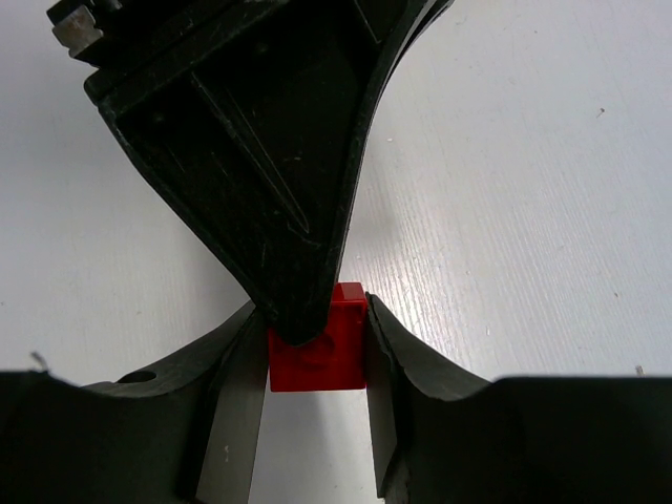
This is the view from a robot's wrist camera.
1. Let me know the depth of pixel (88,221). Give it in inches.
12.5 in
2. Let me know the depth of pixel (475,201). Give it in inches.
12.6 in
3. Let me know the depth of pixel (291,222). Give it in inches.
4.2 in
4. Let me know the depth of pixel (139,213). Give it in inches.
12.5 in
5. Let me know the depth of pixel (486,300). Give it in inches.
12.0 in
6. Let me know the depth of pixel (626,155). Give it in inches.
12.9 in
